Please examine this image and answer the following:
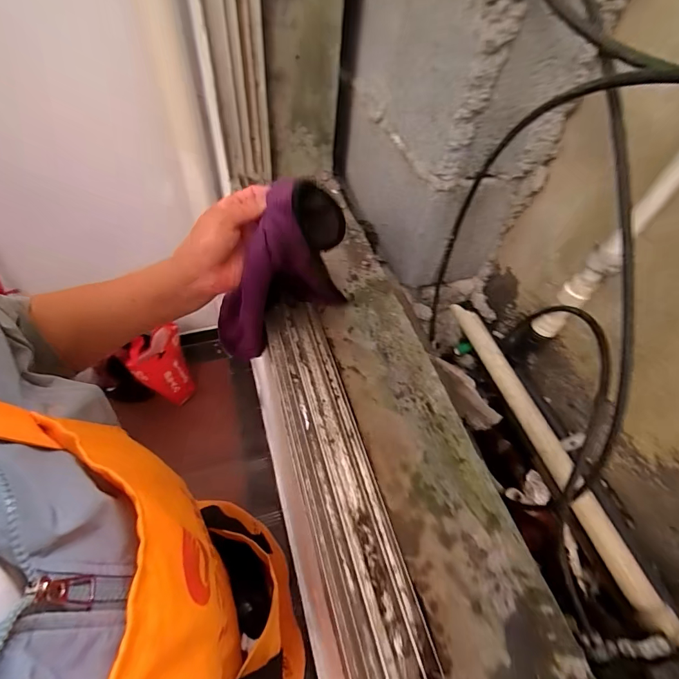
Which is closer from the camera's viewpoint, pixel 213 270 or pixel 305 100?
pixel 213 270

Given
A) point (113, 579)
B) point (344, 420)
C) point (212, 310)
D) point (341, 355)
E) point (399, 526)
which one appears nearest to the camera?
point (113, 579)

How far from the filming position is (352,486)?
39.1 cm

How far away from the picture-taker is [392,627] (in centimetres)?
32.4

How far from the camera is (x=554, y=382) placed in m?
0.57

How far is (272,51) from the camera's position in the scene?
22.84 inches

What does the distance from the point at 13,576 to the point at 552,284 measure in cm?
62.3

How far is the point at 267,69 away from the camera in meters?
0.62

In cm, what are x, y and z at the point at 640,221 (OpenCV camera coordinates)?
(32.8, -12.8, 40.2)

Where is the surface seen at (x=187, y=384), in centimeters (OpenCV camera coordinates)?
(-83.8, 25.1, 204.3)

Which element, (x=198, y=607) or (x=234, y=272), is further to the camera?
(x=234, y=272)

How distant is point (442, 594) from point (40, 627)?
31.4 cm

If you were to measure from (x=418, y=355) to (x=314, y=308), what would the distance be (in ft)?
0.54

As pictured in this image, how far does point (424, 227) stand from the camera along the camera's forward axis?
0.55 m

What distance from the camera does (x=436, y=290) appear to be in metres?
0.67

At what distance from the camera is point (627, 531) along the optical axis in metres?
0.50

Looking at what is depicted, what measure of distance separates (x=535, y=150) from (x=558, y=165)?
0.04 m

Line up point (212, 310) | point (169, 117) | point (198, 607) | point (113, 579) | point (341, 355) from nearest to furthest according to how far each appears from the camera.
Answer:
point (113, 579)
point (198, 607)
point (341, 355)
point (169, 117)
point (212, 310)

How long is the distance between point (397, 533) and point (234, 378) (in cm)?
233.0

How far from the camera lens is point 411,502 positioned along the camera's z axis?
395mm

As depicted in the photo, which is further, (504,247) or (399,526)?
(504,247)

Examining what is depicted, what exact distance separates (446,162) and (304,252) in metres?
0.23

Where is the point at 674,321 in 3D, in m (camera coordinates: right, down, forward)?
(0.365, -0.019, 0.403)
